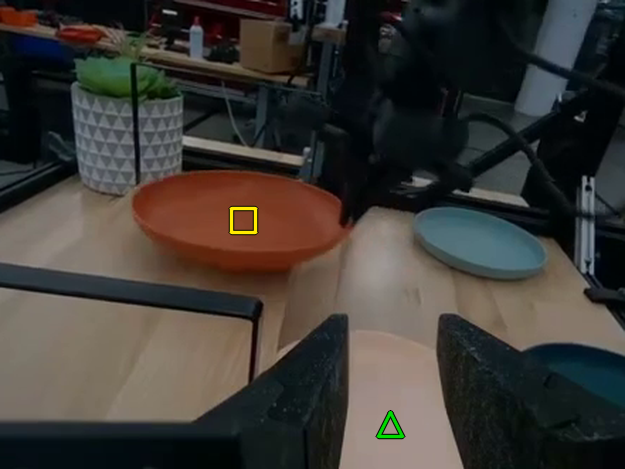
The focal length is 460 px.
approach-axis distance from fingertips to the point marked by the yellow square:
16 in
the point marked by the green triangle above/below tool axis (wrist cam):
down by 7 in
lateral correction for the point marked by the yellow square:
left
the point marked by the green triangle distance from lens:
14 in
